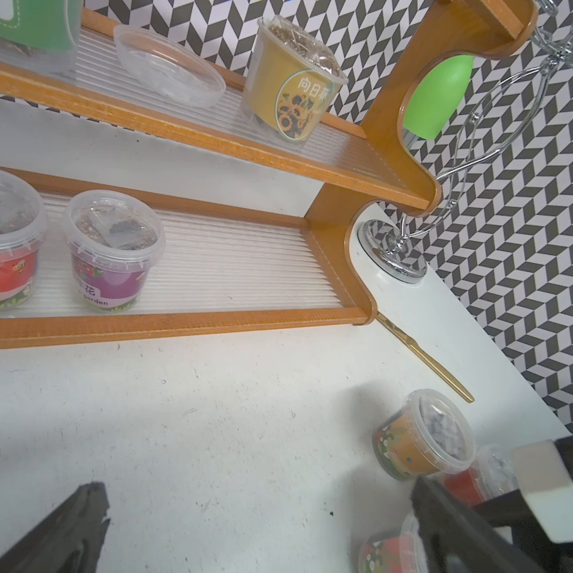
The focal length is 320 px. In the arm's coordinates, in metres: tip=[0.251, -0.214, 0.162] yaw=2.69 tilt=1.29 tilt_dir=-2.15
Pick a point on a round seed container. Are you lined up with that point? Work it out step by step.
Round seed container: at (424, 440)
Where the gripper would land if it went straight down: (143, 571)
Offset right in the image ≈ 0.208 m
Offset up in the image ≈ 0.090 m
Image right, in the arm's axes = (cos(yaw), sin(yaw)) = (cos(2.69), sin(2.69)) = (-0.900, 0.436)
Image up, in the arm's axes = (-sin(yaw), cos(yaw)) = (-0.436, -0.900)
Move = offset right × image right + offset up × image up = 0.208 × (-0.900, 0.436) + 0.090 × (-0.436, -0.900) = (-0.226, 0.010) m
Goal = tip + move = (0.251, -0.214) + (-0.226, 0.010) = (0.025, -0.204) m
Distance to move = √((-0.226)² + 0.010²) = 0.226 m
Lined up (within 0.02 m)? 0.226 ≥ 0.02, so no
